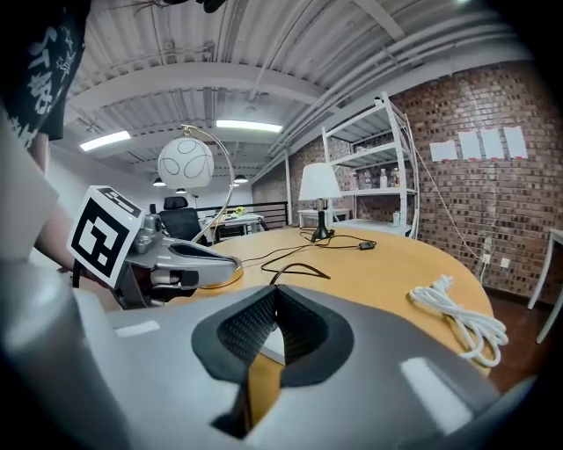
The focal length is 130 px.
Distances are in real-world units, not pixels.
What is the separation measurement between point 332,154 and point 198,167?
7.532 feet

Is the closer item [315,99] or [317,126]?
[315,99]

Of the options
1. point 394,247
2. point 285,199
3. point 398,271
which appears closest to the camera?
point 398,271

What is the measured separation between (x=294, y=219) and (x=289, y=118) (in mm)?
2340

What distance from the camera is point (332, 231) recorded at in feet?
2.104

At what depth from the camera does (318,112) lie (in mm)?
1730

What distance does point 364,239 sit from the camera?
514mm

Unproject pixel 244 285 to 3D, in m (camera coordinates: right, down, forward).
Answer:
(-0.081, 0.144, 0.272)

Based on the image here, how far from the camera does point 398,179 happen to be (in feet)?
3.016

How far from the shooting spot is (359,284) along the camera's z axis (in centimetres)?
24.2

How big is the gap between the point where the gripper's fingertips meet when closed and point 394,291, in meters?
0.259

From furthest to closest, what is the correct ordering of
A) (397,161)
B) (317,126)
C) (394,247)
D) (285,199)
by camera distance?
1. (285,199)
2. (317,126)
3. (397,161)
4. (394,247)

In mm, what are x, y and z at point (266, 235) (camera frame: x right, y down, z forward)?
(-83, 83, 761)

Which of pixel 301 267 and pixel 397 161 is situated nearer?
pixel 301 267

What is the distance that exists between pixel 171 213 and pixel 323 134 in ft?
6.846

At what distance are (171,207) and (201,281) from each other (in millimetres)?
1698

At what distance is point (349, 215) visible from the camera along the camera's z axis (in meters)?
1.905

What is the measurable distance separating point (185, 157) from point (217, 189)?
4.726m

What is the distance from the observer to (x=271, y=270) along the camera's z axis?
33.8 cm

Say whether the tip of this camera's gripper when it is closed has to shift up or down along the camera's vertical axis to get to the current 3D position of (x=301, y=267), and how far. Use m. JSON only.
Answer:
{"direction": "down", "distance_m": 0.076}

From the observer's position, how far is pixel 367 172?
1.165 m

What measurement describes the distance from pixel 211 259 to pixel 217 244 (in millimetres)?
522

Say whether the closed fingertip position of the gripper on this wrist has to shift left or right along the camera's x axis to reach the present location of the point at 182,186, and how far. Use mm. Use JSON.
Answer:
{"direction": "left", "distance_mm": 197}

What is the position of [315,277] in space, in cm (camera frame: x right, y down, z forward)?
(8.0, 13.4, 29.3)

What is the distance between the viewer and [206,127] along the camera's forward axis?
2274 millimetres

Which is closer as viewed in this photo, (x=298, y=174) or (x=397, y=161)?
(x=397, y=161)

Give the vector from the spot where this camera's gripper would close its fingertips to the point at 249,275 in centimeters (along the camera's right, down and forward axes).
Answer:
(-7.4, 8.6, 21.1)
